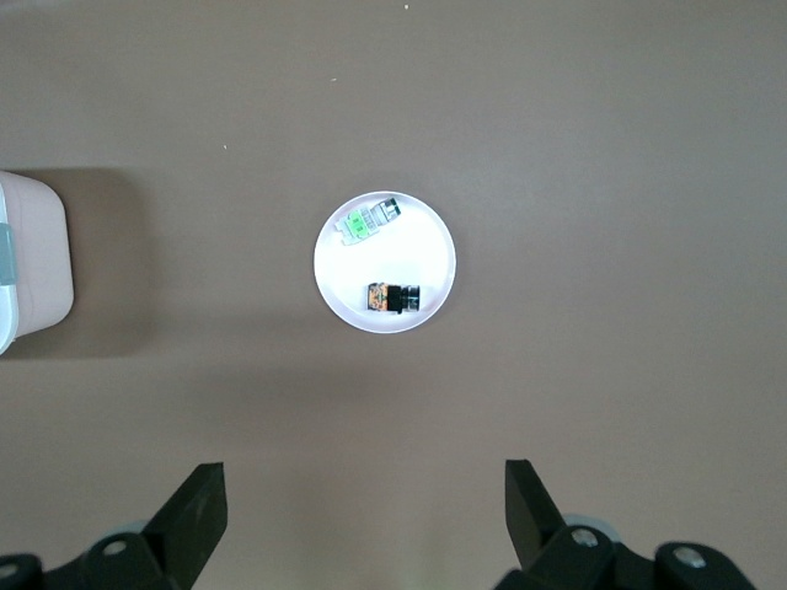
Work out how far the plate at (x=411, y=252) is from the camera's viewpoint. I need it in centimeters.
63.4 cm.

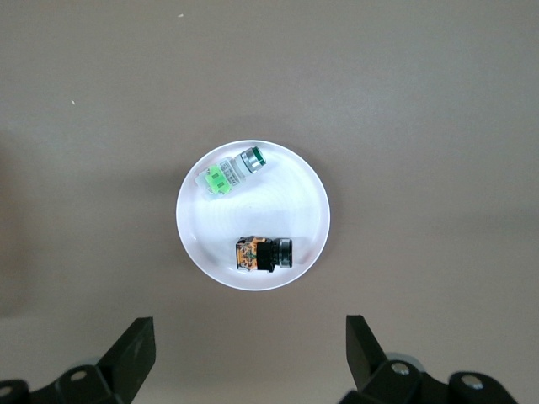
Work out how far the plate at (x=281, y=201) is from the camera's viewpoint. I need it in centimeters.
40.1 cm.

